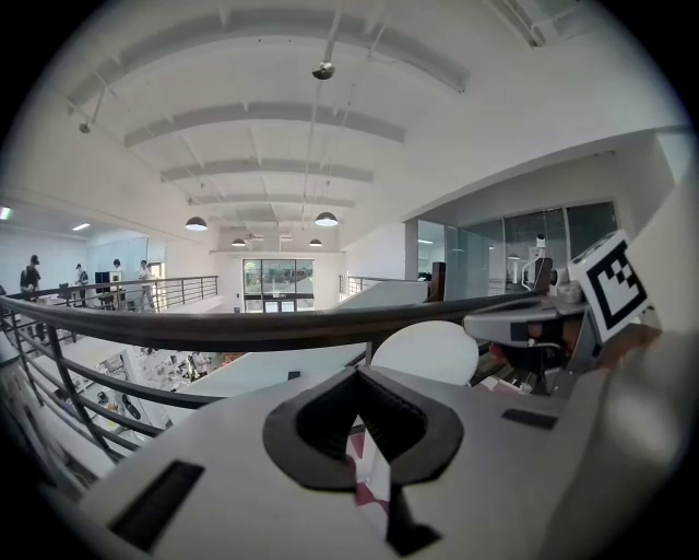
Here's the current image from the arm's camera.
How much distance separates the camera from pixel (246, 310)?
5.24 m.
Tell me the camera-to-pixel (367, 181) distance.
3.76 m.
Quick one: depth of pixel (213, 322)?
0.27 m.
